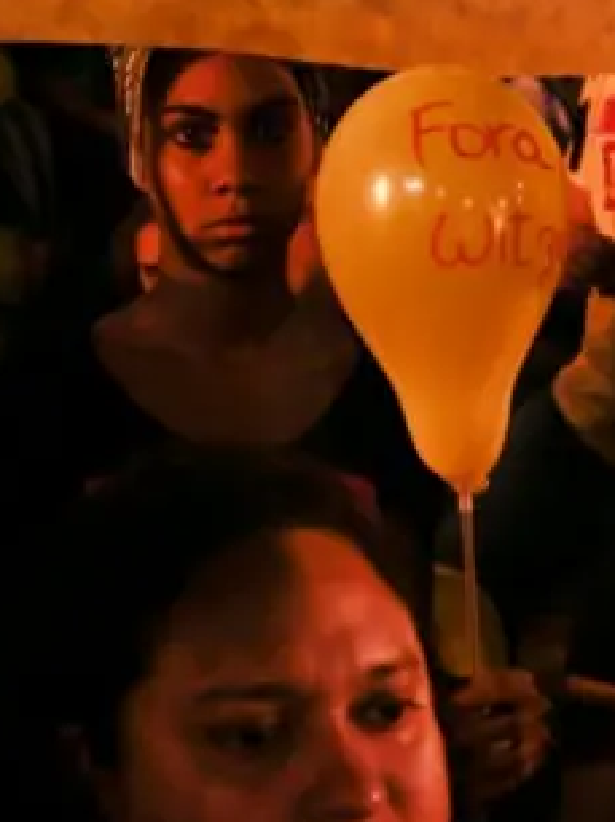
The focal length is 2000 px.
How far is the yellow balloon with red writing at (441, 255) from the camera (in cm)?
169.6
